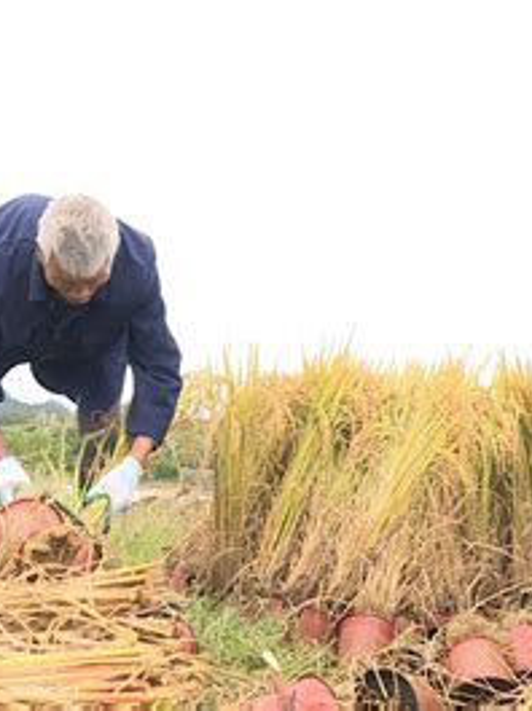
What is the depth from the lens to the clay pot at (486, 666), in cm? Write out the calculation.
Opposite edges: (446, 670), (513, 670)
Real size across the line of sight: about 15.3 cm
Size in the image = 513 - 446 = 67 px
Focal length: about 1150 px
Distance = focal length * real size / size in the image = 1150 * 15.3 / 67 = 262.6 cm
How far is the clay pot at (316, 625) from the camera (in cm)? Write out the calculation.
Opposite edges: (293, 622), (335, 622)
Real size across the line of sight: about 12.5 cm
Size in the image = 335 - 293 = 42 px
Distance = focal length * real size / size in the image = 1150 * 12.5 / 42 = 342.3 cm
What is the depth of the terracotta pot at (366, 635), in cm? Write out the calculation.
Opposite edges: (336, 636), (394, 636)
Real size across the line of sight: about 16.3 cm
Size in the image = 394 - 336 = 58 px
Distance = focal length * real size / size in the image = 1150 * 16.3 / 58 = 323.2 cm
